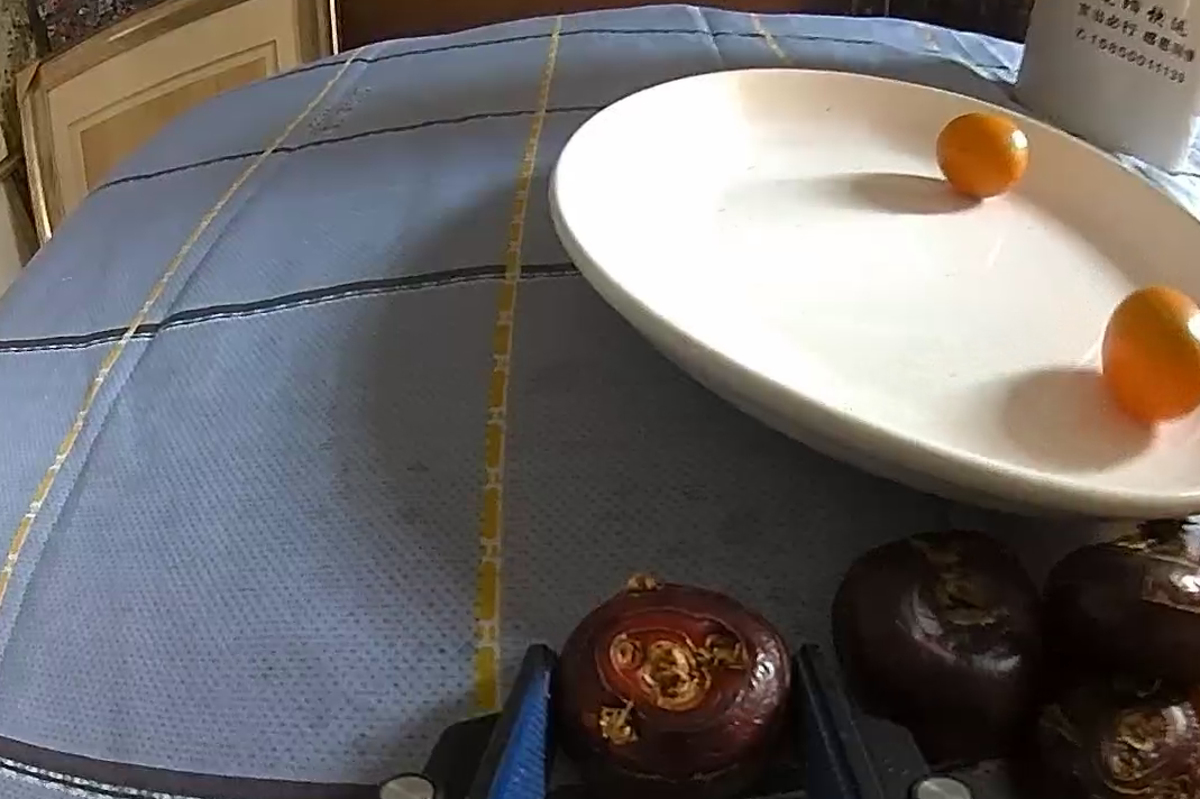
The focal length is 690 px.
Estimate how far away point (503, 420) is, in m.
0.171
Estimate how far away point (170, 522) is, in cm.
14.7
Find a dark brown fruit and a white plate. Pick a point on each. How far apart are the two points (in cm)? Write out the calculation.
Dark brown fruit: pixel (672, 680), depth ~ 10.6 cm
White plate: pixel (772, 224), depth ~ 22.1 cm
Offset in the image plane ~ 12.6 cm
Depth offset = 22.1 - 10.6 = 11.5 cm
Straight-line distance = sqrt(offset in the image plane**2 + depth offset**2) = sqrt(12.6**2 + 11.5**2) = 17.1 cm
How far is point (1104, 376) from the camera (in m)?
0.176
